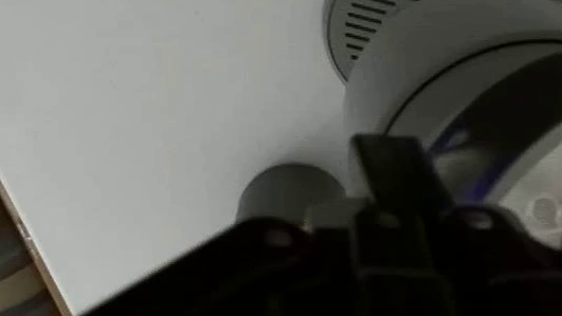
### distance camera the spot at (450,300)
Roughly is fine.
10 centimetres

### Which of the two, the spot at (44,75) or the spot at (35,289), is further from the camera?
the spot at (35,289)

### Going by depth from the camera, is the spot at (112,282) the nearer one relative to the spot at (401,155)? Yes or no?
no

### If you measured straight from the spot at (450,300) to the spot at (112,282) with a ruler, what would you get? Roughly is fine.
52 centimetres

### Figure out whether the spot at (168,132) or the spot at (477,82) is nearer the camera.
the spot at (477,82)

### Could you tell me how far apart the spot at (168,132) and the spot at (35,289) really are? Roughly is fine.
21 centimetres

